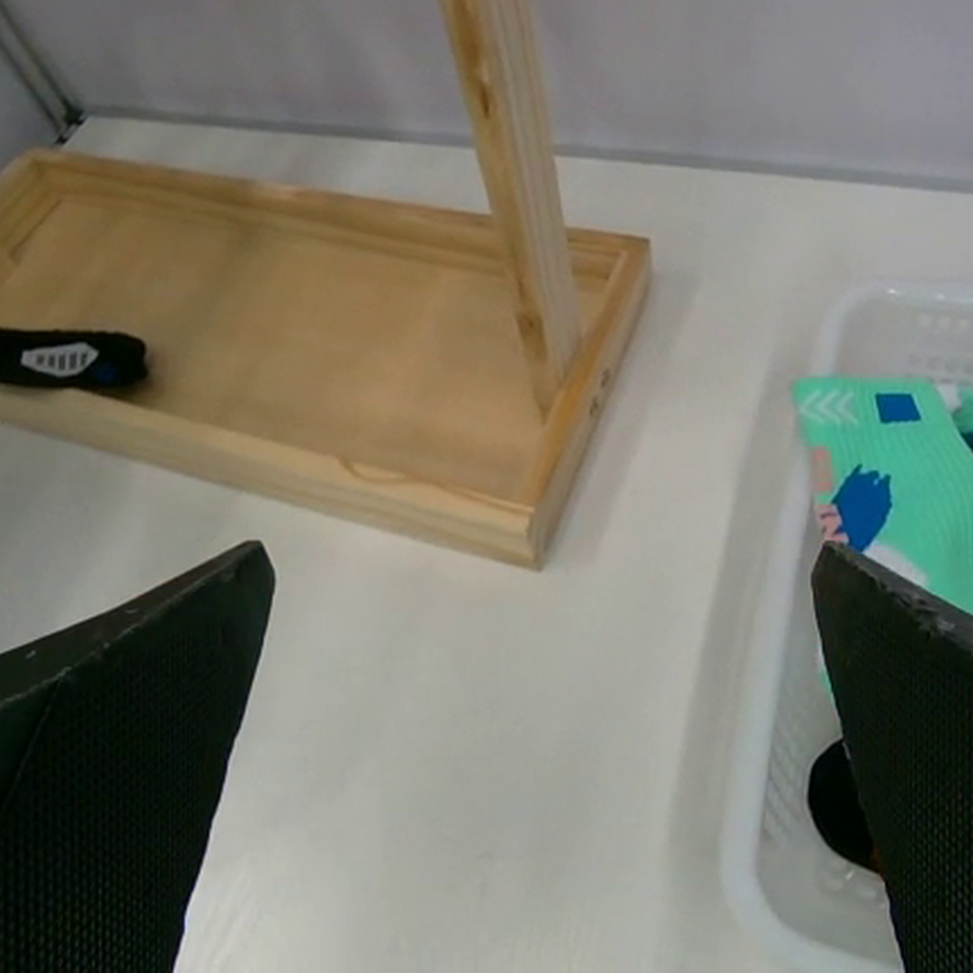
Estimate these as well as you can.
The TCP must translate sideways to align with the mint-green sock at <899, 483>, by 16.4 cm to the right.
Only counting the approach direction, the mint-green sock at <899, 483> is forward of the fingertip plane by 16.9 cm.
